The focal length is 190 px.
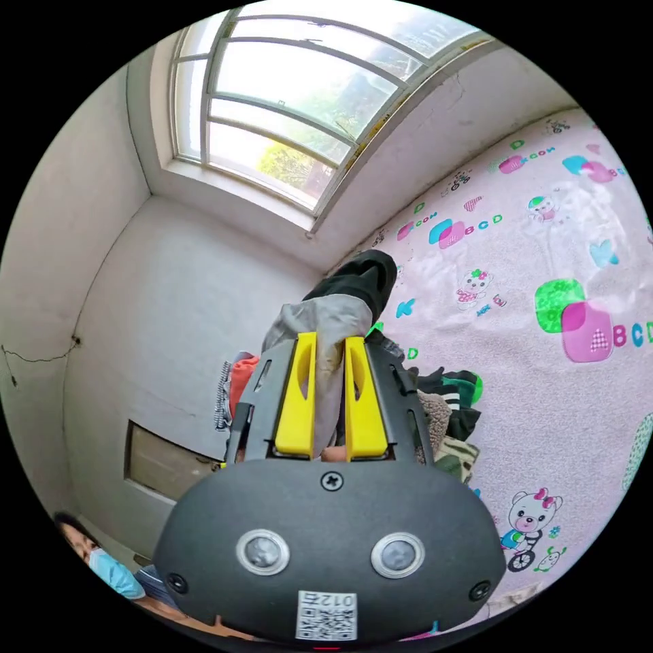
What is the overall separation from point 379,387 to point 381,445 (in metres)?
0.026

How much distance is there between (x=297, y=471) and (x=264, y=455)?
0.60 inches

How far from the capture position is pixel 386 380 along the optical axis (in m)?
0.083

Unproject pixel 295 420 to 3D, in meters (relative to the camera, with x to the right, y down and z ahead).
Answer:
(-0.012, 0.033, 0.066)

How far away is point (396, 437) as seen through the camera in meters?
0.060

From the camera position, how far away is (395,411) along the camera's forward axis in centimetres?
7.0

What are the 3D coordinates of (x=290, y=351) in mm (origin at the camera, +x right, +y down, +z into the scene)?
(-19, 10, 97)

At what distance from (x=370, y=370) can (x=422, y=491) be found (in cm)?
5.7

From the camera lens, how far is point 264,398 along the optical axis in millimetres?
73

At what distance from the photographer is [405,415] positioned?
0.069 metres

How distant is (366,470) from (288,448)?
2.7 centimetres

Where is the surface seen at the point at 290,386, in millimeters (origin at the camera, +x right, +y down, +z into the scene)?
(-16, 23, 80)

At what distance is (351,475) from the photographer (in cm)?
4.5

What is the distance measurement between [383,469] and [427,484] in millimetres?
15

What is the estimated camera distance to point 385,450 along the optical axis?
59 mm

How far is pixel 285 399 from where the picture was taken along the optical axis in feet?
0.243

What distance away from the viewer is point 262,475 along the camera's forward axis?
0.143 ft
